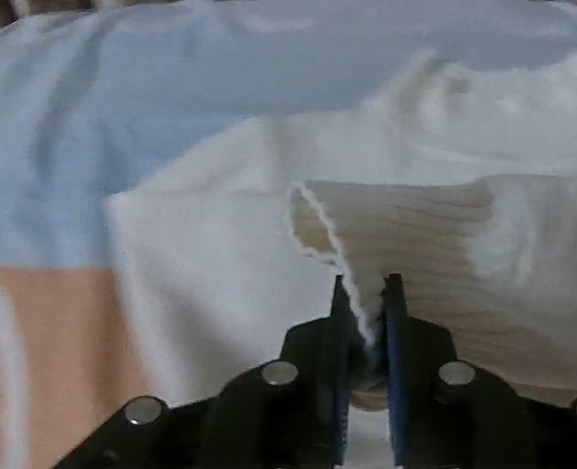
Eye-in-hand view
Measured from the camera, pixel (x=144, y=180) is 23 cm away.
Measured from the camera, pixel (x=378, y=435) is 16 cm away.
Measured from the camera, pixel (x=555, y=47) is 27 cm away.
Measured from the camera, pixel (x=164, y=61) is 28 cm away.
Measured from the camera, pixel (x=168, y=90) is 27 cm away.
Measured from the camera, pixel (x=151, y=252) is 20 cm away.
